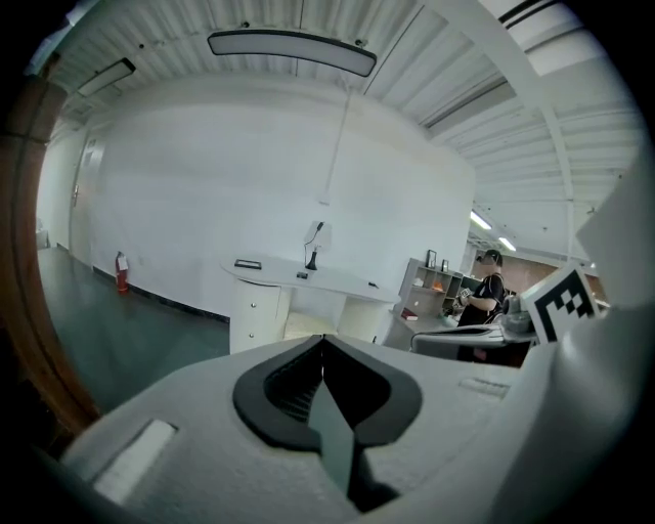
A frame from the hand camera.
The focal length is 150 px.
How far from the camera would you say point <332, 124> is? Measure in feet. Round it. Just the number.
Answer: 4
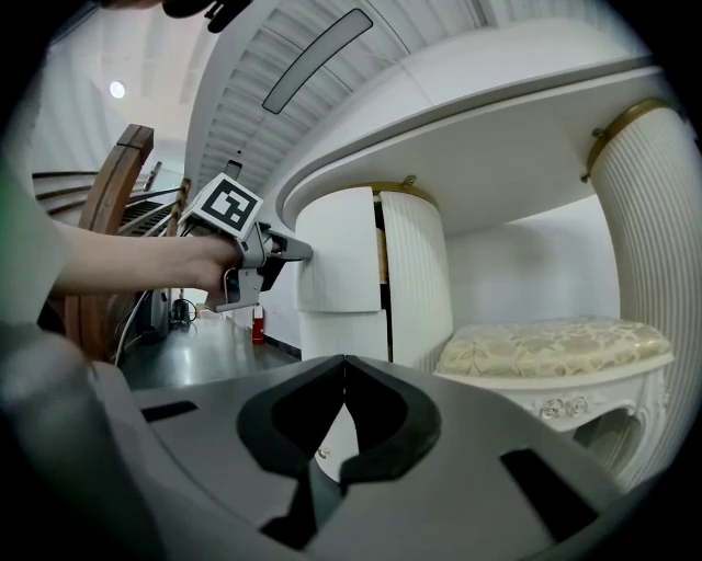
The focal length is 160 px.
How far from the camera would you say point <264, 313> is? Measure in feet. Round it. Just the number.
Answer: 6
